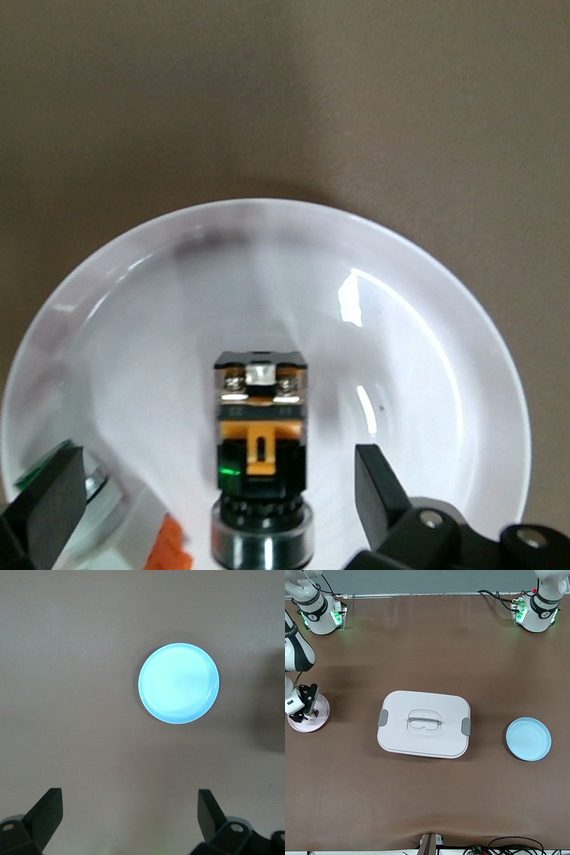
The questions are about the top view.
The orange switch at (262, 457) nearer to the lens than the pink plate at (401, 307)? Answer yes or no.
yes
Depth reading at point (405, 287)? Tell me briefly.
Somewhere near 16.2 centimeters.
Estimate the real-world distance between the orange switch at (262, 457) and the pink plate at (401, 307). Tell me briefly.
Roughly 7.1 centimeters.
